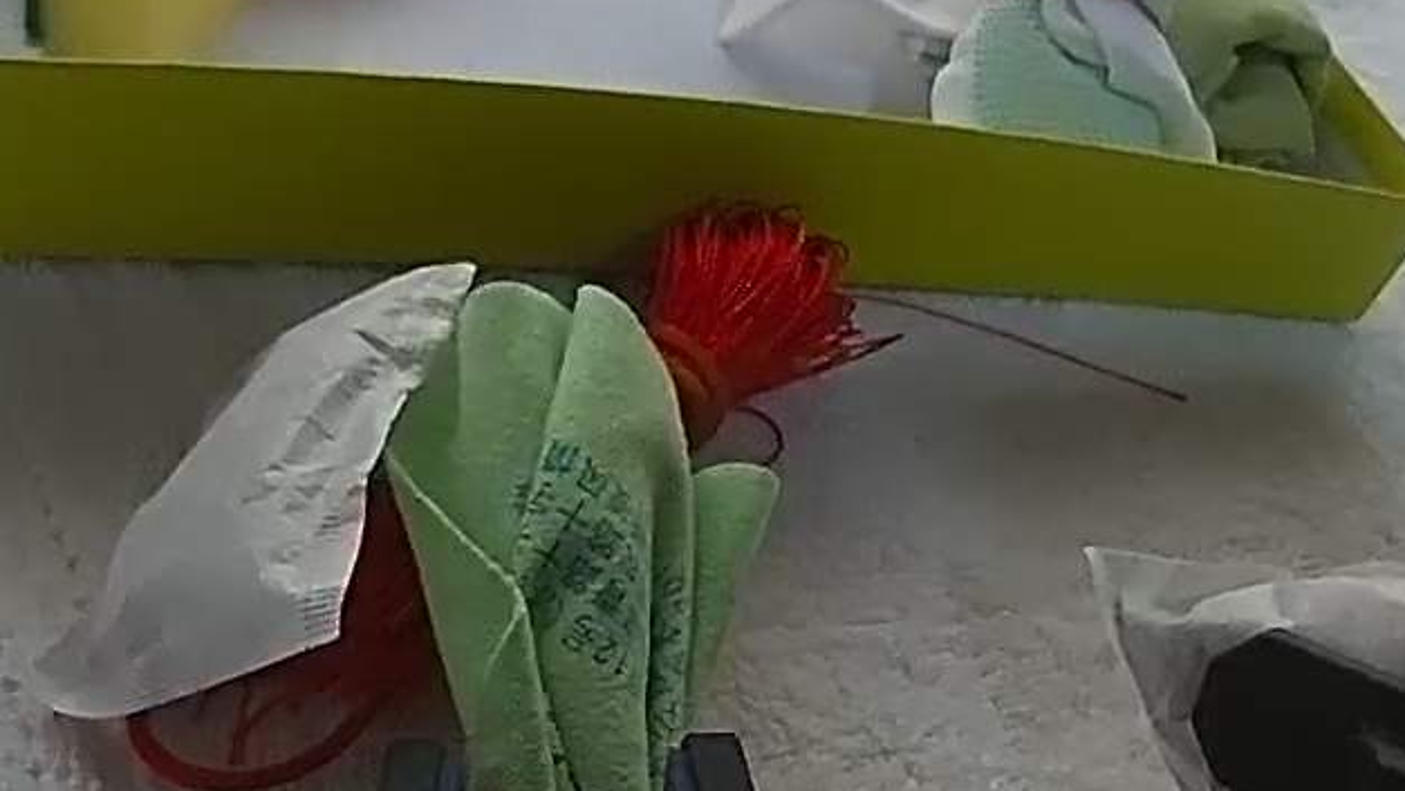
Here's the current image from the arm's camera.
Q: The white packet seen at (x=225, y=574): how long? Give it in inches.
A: 2.2
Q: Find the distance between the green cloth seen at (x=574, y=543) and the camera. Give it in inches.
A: 5.1
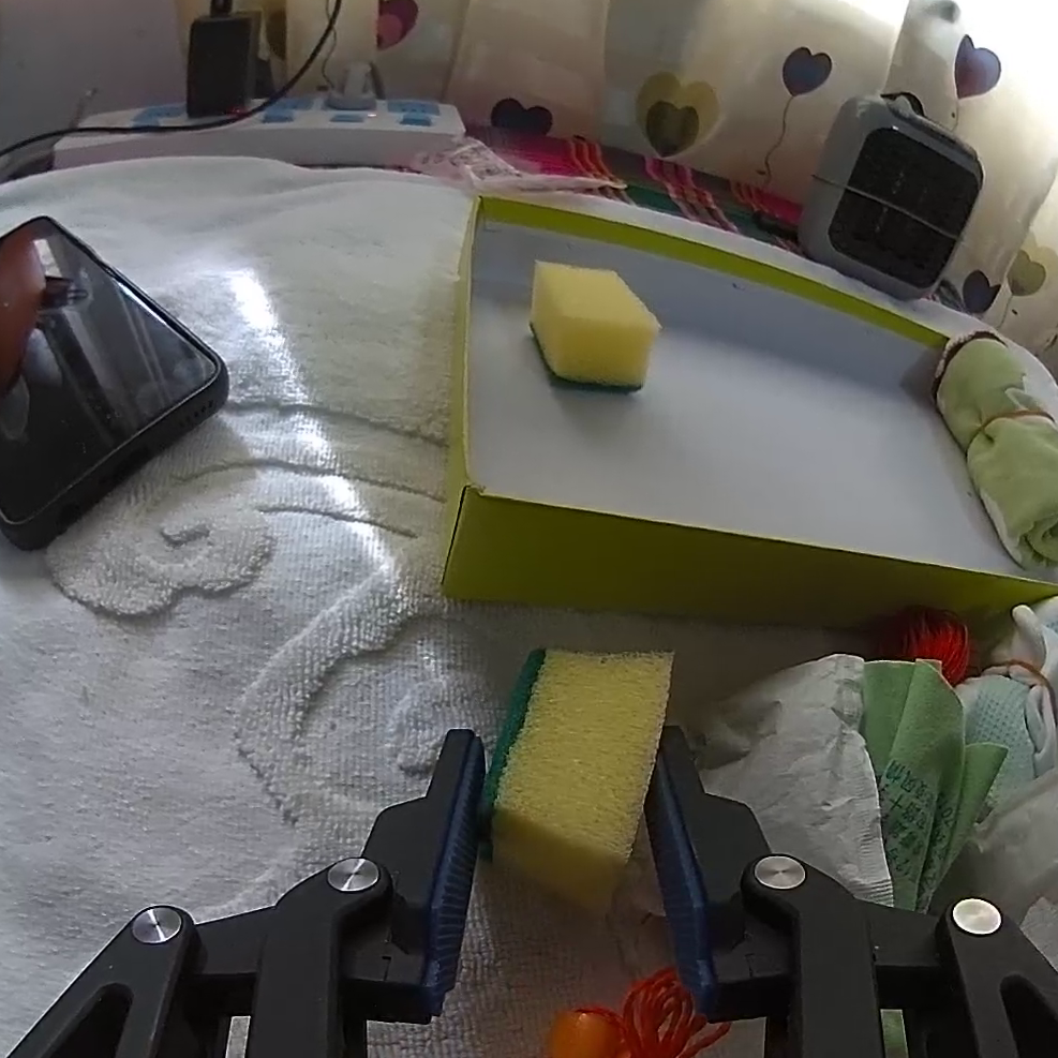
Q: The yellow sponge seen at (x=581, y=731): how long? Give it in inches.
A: 1.7
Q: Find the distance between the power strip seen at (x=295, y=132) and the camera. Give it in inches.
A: 11.2
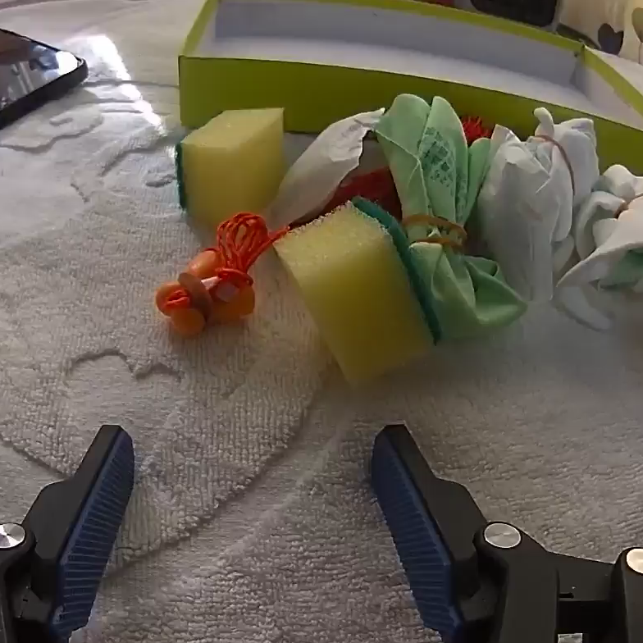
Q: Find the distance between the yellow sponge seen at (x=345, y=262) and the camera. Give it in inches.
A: 4.4
